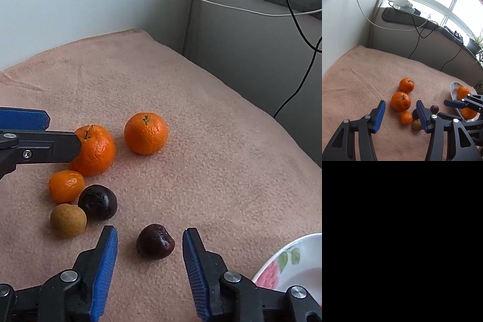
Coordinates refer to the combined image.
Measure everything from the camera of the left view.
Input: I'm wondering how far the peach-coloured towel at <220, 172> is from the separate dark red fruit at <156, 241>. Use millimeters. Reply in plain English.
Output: The real-world distance between the separate dark red fruit at <156, 241> and the peach-coloured towel at <220, 172> is approximately 90mm.
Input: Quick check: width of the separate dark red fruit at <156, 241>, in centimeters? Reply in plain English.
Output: Width-wise, the separate dark red fruit at <156, 241> comes in at 2.4cm.
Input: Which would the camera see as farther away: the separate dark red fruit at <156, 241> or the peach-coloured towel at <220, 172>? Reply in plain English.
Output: Between the separate dark red fruit at <156, 241> and the peach-coloured towel at <220, 172>, the more distant from the lens is the peach-coloured towel.
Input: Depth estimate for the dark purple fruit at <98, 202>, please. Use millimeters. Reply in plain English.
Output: In this image, the depth of the dark purple fruit at <98, 202> is roughly 152mm.
